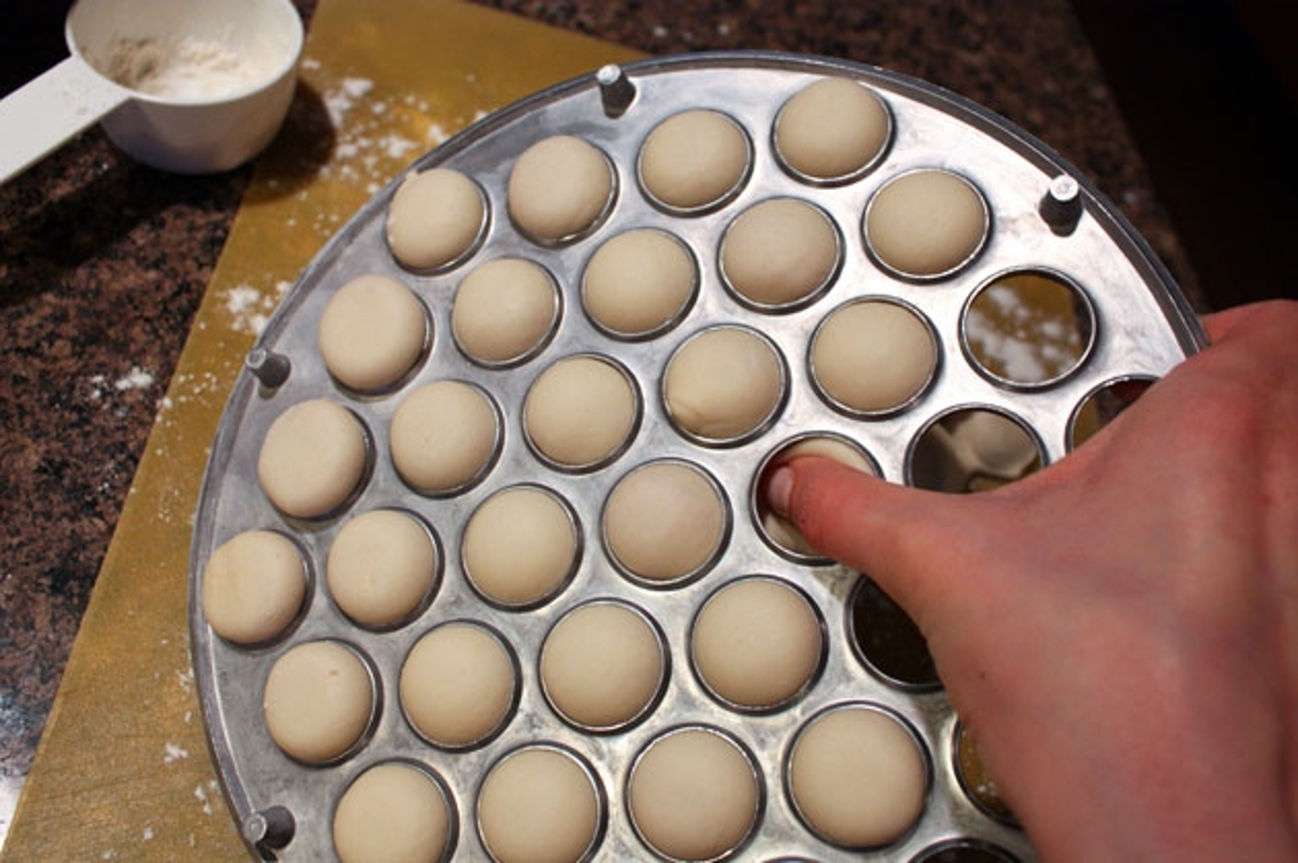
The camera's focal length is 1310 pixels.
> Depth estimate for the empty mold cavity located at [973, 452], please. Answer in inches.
11.5
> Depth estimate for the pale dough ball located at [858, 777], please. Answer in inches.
9.2
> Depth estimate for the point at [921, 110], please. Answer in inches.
10.7
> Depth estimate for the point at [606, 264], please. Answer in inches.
10.5
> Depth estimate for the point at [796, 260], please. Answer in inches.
10.2
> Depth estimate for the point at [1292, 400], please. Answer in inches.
8.2
